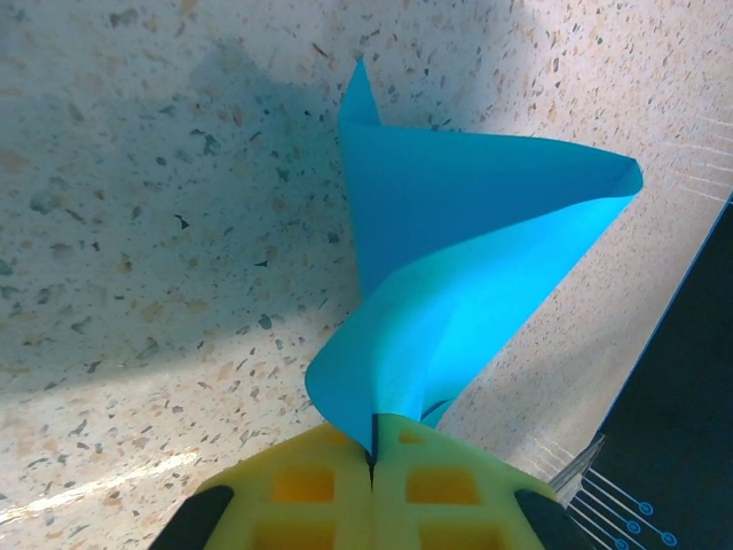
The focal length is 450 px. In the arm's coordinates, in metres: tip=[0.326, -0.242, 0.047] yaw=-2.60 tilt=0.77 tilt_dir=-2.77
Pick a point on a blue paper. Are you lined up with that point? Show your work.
Blue paper: at (472, 224)
Spot straight below the gripper: (276, 349)
Error right in the image ≈ 0.025 m
Error up in the image ≈ 0.041 m
Image right, in the arm's axes = (cos(yaw), sin(yaw)) = (cos(-2.60), sin(-2.60)) = (-0.857, -0.516)
Image up, in the arm's axes = (-sin(yaw), cos(yaw)) = (0.516, -0.857)
Move = error right · image right + error up · image up = 0.025 · (-0.857, -0.516) + 0.041 · (0.516, -0.857) = (0.000, -0.048) m
Goal = tip + move = (0.326, -0.242) + (0.000, -0.048) = (0.326, -0.290) m
Distance to move = √(0.000² + (-0.048)²) = 0.048 m
Lined up (within 0.02 m)? 0.048 ≥ 0.02, so no
